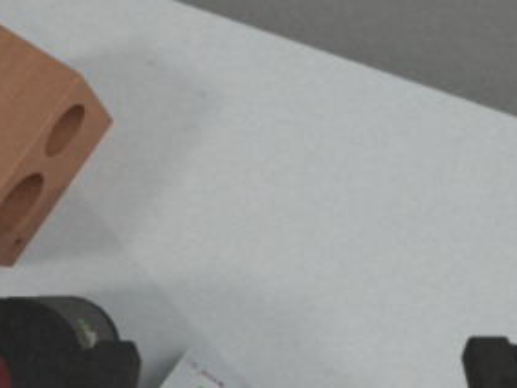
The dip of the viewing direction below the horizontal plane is 80 deg.
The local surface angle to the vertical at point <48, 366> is 32 deg.
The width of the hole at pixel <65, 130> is 28 mm.
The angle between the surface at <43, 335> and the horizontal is 58 deg.
